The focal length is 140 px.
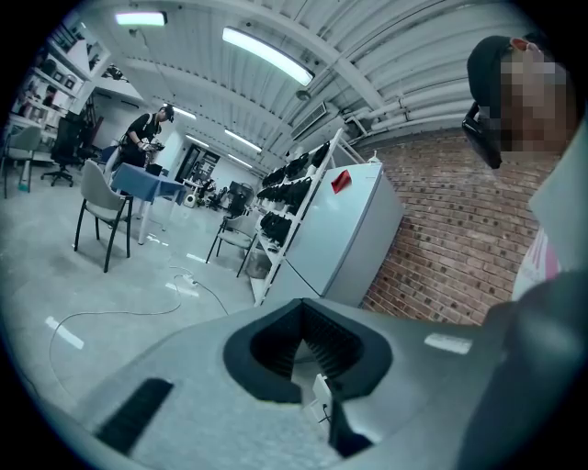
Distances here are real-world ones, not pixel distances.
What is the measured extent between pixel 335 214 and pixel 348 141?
1.705 m

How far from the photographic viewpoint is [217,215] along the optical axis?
4.150 metres

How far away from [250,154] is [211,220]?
278.8cm

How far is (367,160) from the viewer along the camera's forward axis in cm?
164.3

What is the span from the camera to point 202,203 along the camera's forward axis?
4142 millimetres

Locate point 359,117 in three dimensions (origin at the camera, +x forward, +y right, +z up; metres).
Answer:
(1.362, 0.757, 1.441)

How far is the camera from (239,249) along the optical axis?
8.836 feet

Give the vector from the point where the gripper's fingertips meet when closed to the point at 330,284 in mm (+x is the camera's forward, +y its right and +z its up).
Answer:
(637, 168, -246)

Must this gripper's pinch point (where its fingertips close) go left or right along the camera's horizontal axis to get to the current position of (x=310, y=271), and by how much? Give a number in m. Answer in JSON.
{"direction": "right", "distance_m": 0.061}

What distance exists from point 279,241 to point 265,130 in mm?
3397

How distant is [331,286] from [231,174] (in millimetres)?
4874

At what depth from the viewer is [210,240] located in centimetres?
235.8

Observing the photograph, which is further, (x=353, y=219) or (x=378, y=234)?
(x=378, y=234)

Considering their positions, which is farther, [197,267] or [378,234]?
[197,267]

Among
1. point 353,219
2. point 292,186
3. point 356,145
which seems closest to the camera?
point 353,219

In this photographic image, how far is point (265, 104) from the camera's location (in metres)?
2.131

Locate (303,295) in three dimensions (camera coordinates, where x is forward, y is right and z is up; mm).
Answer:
(817, 27, -398)

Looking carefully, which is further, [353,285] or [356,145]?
[356,145]

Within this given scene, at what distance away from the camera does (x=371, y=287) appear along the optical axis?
1048 millimetres

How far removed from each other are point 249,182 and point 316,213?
4.263m

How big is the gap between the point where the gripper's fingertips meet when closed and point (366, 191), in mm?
772

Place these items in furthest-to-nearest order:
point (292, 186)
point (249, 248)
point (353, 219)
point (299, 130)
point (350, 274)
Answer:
1. point (299, 130)
2. point (249, 248)
3. point (292, 186)
4. point (350, 274)
5. point (353, 219)

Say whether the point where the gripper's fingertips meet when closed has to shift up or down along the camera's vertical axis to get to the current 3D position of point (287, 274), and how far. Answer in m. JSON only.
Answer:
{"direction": "down", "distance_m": 0.281}

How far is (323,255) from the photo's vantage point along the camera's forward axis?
0.816 metres

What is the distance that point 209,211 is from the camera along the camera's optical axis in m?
4.152

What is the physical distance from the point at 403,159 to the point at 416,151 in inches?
6.34

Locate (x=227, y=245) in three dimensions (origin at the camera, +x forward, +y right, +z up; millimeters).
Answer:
(2567, -1430, -281)
